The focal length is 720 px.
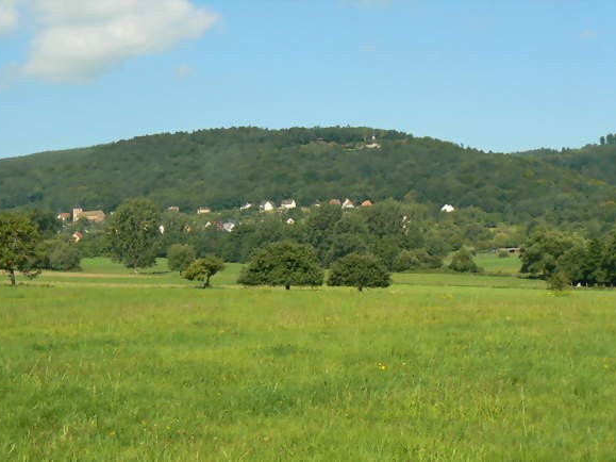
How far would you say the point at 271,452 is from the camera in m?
8.58

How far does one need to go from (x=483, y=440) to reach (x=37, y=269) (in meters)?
67.8

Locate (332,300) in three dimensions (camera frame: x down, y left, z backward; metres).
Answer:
(3.14, -1.10, -32.40)

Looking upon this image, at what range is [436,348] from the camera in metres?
16.3

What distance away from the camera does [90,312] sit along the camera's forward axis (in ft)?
82.9

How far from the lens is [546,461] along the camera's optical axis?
337 inches

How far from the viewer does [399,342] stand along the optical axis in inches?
676

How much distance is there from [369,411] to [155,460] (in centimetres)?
364

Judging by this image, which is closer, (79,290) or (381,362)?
(381,362)

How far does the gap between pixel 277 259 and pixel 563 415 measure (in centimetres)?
5511

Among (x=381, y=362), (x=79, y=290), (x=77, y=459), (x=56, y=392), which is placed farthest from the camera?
(x=79, y=290)

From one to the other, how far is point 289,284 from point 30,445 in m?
55.7

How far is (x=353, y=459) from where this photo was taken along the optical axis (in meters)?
8.35

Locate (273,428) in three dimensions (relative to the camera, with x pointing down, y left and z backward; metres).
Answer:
(2.69, 0.46, -9.77)

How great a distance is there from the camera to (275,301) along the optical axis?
31979 mm

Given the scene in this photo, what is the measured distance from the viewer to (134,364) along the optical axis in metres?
14.2

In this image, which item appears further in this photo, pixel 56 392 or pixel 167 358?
pixel 167 358

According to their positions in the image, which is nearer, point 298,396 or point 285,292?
point 298,396

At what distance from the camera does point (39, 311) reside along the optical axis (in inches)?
1019

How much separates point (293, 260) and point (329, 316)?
41.2m

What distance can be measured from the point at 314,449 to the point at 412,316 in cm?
1542

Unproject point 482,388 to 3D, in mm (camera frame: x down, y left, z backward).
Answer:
(2687, -2986, -12357)

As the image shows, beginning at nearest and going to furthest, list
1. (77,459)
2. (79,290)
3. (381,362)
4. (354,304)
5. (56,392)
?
(77,459)
(56,392)
(381,362)
(354,304)
(79,290)
